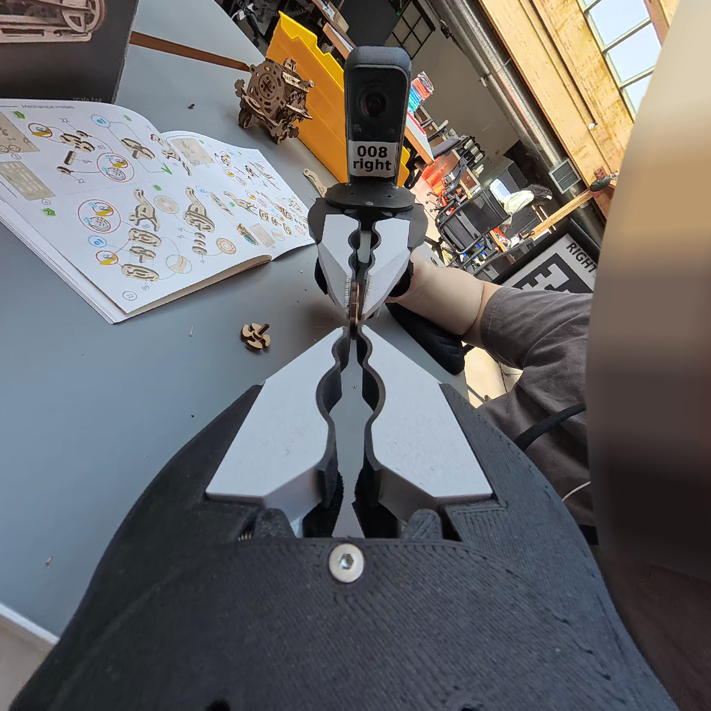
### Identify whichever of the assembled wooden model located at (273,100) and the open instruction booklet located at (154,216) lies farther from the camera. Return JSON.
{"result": "assembled wooden model"}

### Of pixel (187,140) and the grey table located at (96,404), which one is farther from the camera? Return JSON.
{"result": "pixel (187,140)"}

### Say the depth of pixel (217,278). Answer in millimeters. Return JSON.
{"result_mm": 222}

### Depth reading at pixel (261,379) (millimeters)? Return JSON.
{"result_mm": 208}

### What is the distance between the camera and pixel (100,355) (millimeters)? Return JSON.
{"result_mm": 148}

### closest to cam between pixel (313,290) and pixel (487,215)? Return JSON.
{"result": "pixel (313,290)"}

